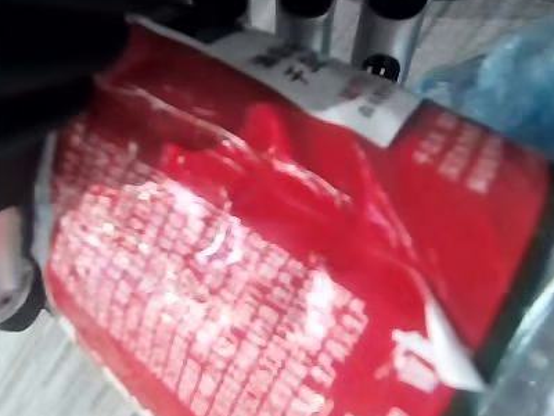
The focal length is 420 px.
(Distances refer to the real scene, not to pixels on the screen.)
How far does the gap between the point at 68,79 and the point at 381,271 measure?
53mm

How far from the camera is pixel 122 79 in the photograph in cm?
7.1

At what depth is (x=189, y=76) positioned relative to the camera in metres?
0.073

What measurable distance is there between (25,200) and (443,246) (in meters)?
0.068

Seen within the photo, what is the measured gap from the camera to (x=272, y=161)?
0.067m

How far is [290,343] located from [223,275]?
0.56 inches

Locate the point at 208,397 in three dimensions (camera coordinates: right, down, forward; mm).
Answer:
(-11, 31, 68)

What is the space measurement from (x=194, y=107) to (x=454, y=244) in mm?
46

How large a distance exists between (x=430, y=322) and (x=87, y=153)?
0.200ft

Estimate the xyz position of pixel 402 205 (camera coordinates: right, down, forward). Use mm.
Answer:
(19, 0, 65)

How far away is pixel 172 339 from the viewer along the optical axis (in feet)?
0.226

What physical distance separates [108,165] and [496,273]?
0.206 feet

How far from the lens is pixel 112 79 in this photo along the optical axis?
0.233 ft

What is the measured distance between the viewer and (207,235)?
2.62 inches

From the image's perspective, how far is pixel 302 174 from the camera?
0.066m

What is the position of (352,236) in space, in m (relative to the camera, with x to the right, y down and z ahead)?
(0.011, 0.004, 0.064)

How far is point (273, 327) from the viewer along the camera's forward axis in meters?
0.064

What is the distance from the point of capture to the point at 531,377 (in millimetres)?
61
